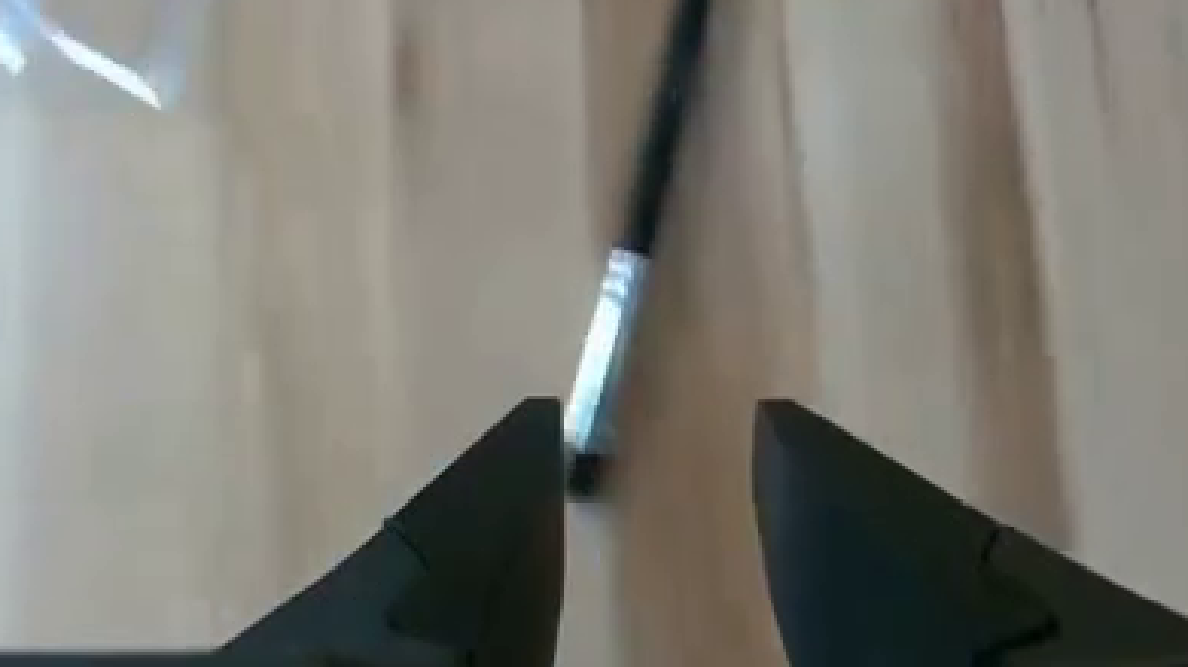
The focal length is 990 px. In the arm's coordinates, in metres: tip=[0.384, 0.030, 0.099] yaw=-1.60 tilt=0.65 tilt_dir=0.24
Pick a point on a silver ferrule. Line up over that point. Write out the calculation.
Silver ferrule: pixel (604, 339)
Where the gripper would land: (728, 500)
Gap right in the picture ≈ -0.024 m
Gap up in the picture ≈ 0.033 m
Picture right, in the arm's axes = (cos(yaw), sin(yaw)) = (cos(-1.60), sin(-1.60)) = (-0.029, -1.000)
Picture up, in the arm's axes = (-sin(yaw), cos(yaw)) = (1.000, -0.029)
Move = gap right · picture right + gap up · picture up = -0.024 · (-0.029, -1.000) + 0.033 · (1.000, -0.029) = (0.034, 0.023) m
Target = tip + move = (0.384, 0.030) + (0.034, 0.023) = (0.418, 0.053) m
Length of the move = √(0.034² + 0.023²) = 0.041 m
Lined up already (within 0.02 m)? 0.041 ≥ 0.02, so no
